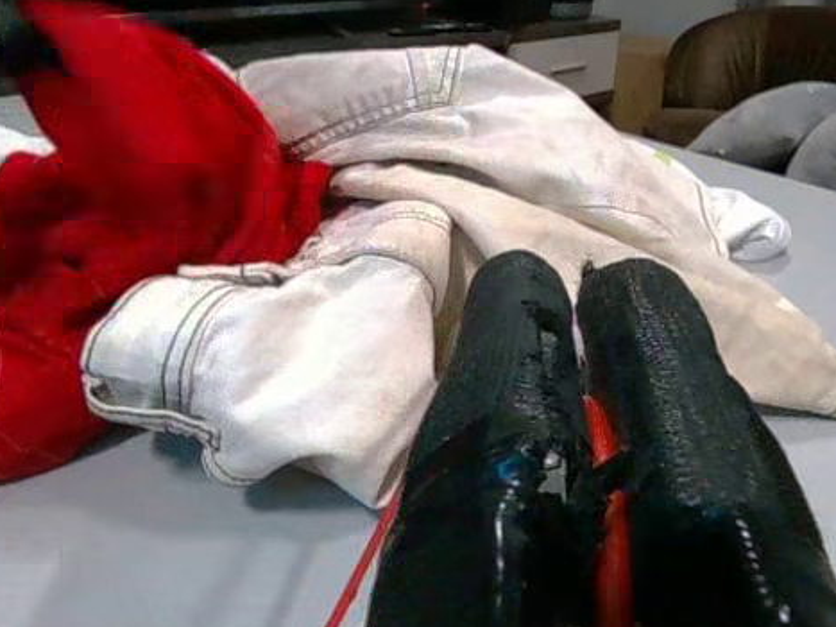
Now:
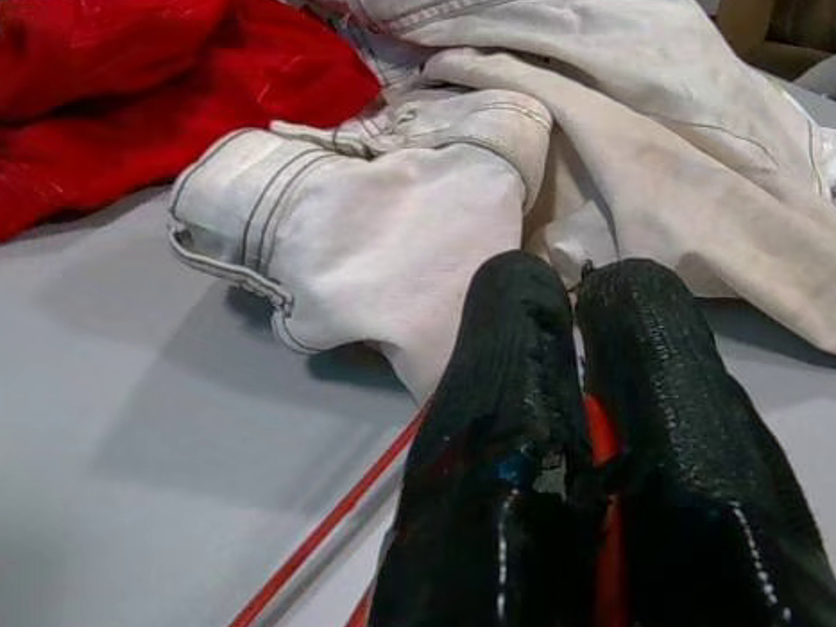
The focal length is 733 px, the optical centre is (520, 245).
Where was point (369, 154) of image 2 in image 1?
[278, 281]
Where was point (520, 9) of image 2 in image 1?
[412, 122]
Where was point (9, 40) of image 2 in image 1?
out of view
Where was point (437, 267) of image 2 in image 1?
[356, 381]
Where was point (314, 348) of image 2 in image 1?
[248, 478]
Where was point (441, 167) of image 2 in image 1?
[348, 281]
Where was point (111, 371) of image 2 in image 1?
[34, 541]
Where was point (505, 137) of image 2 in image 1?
[406, 243]
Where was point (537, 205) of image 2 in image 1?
[446, 302]
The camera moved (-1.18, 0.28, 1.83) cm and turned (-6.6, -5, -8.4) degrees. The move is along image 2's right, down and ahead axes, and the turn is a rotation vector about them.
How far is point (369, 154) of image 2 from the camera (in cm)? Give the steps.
Match in image 1: (278, 281)
Lens distortion: small
Without the rotation = (278, 281) rotated by (6.6, 5, 8.4) degrees = (350, 166)
Shift in x = 350 - 369 = -19 px
Pixels from centre = 350 - 520 = -170 px
Depth = (focal length × move right - pixels from centre × move ahead) / shift = (733 × (-1.18) - (-170) × 1.83) / (-19) = (-864.94 - (-311.1)) / (-19) = -553.84 / (-19) = 29.1 cm
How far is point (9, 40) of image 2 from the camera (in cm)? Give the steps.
Match in image 1: out of view, so can't triangulate
Depth ≈ 33.8 cm
